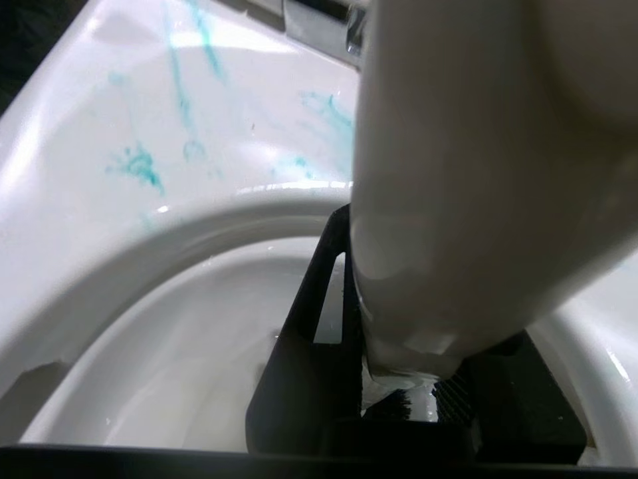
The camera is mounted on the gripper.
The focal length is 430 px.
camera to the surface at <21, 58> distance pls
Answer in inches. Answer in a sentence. The photo places the surface at <21, 58> at a depth of 17.5 inches.
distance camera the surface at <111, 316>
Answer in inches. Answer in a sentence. The surface at <111, 316> lies at roughly 8.3 inches from the camera.
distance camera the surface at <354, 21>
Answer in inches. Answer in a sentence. The range from the camera to the surface at <354, 21> is 6.7 inches.
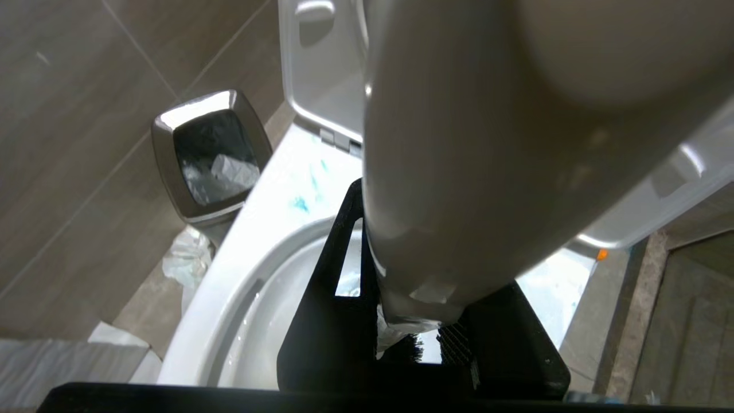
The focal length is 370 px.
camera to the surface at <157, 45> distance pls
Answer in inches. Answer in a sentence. The photo places the surface at <157, 45> at a depth of 22.8 inches.
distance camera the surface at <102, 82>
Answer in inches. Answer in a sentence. The surface at <102, 82> lies at roughly 21.0 inches from the camera.
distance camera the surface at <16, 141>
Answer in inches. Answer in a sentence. The range from the camera to the surface at <16, 141> is 18.7 inches.
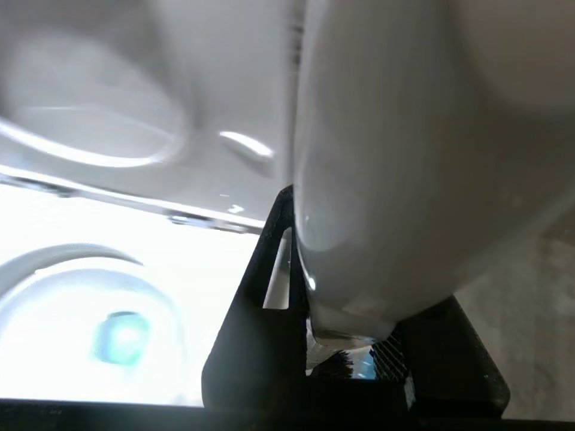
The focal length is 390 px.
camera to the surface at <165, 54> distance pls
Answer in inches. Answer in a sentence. The photo places the surface at <165, 54> at a depth of 10.9 inches.
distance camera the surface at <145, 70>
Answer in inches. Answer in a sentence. The surface at <145, 70> lies at roughly 11.9 inches from the camera.
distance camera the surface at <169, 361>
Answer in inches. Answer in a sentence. The range from the camera to the surface at <169, 361> is 21.9 inches.
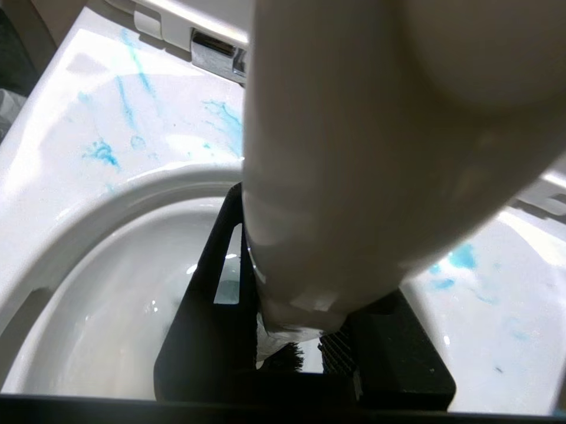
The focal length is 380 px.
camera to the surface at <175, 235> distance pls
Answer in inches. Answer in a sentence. The photo places the surface at <175, 235> at a depth of 12.2 inches.
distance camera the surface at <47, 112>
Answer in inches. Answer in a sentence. The surface at <47, 112> lies at roughly 9.1 inches from the camera.
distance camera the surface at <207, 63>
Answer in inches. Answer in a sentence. The range from the camera to the surface at <207, 63> is 9.8 inches.
